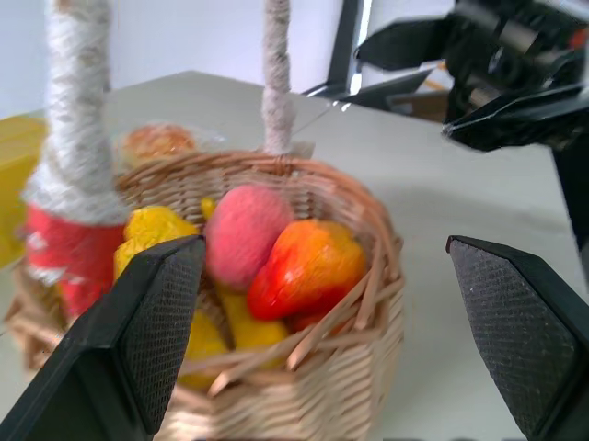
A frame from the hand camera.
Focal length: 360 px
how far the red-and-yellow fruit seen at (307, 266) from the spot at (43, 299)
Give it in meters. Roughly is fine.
0.12 meters
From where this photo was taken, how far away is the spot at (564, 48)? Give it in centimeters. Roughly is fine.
16 centimeters
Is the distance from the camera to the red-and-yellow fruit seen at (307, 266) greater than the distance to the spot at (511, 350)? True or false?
true
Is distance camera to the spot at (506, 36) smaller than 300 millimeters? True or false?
true
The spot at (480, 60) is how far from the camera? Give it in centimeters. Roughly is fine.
20 centimeters
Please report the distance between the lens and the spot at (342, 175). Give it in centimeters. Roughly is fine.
25 centimeters
